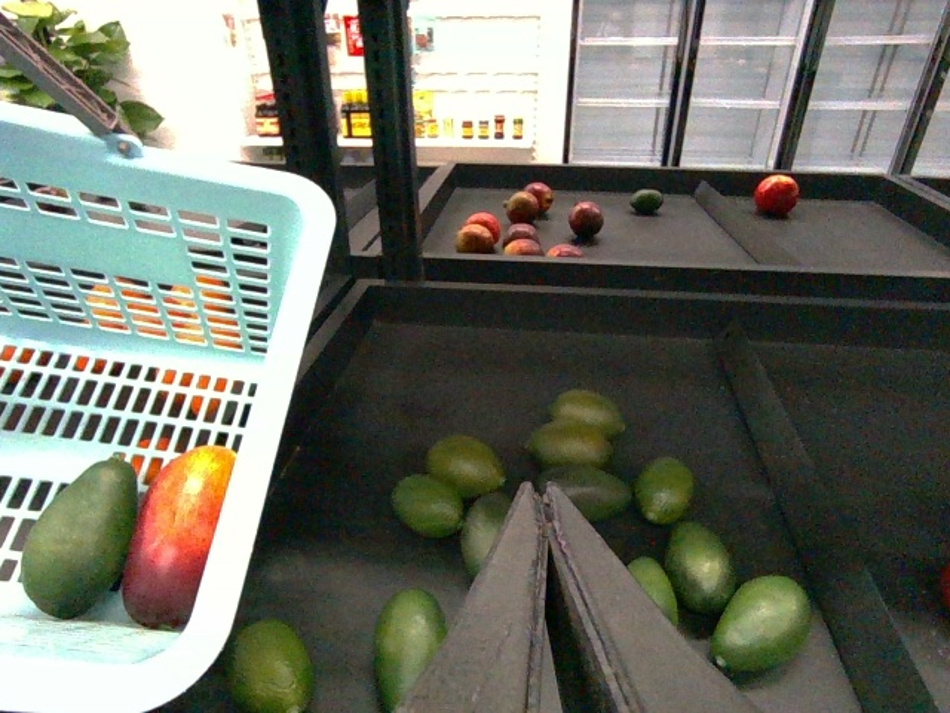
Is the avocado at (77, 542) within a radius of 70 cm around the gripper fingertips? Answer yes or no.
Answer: Yes
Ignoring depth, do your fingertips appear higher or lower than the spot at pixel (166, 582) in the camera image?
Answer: Higher
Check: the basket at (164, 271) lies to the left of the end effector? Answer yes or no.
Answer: Yes
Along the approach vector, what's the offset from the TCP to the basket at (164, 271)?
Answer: 316 mm
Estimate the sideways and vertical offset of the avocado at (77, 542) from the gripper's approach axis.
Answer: Left: 261 mm, down: 214 mm
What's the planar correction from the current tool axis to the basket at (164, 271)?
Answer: Left: 230 mm, down: 82 mm
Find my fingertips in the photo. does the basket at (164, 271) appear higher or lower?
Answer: Higher
